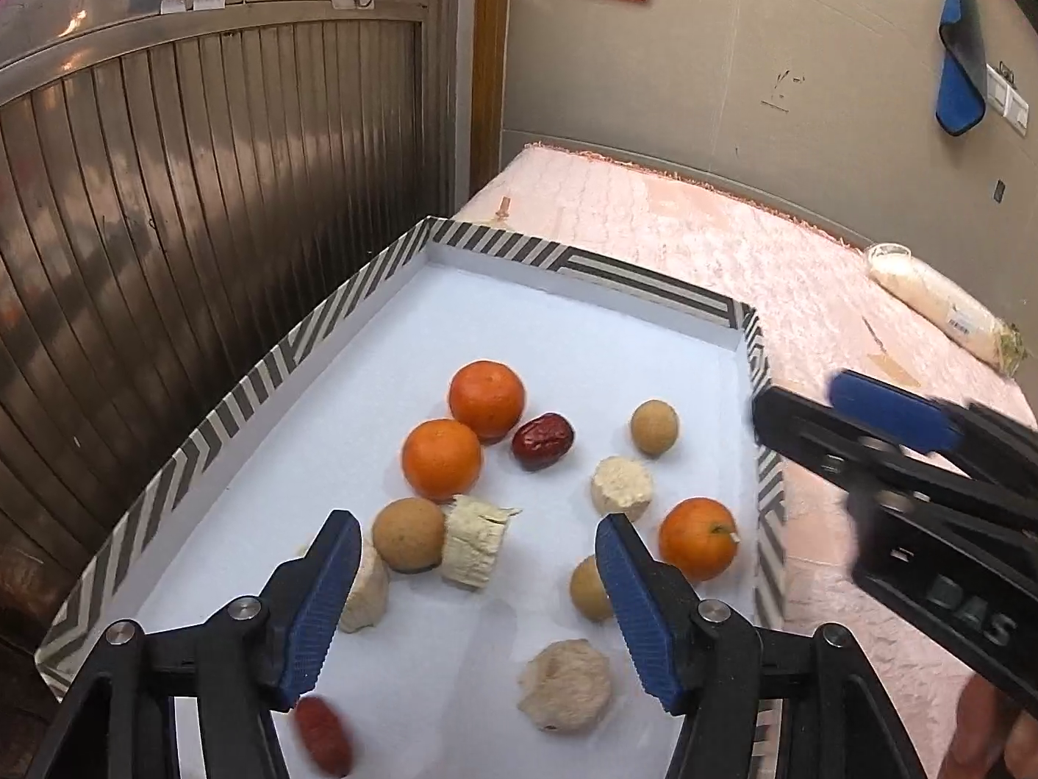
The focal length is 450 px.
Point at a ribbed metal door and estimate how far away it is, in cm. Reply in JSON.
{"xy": [151, 189], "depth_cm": 21.2}
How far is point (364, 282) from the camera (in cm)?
23.9
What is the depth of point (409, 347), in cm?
24.6
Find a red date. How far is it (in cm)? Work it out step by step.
Location: (542, 441)
Endpoints: (513, 456), (572, 427)
Span in pixels = sqrt((572 - 513)^2 + (456 - 427)^2) = 66 px
Actual span ≈ 2.8 cm
Depth = focal length * actual span / span in pixels = 450 * 2.8 / 66 = 19.1 cm
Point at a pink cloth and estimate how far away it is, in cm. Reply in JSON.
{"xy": [813, 285], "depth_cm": 35.8}
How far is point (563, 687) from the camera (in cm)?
11.5
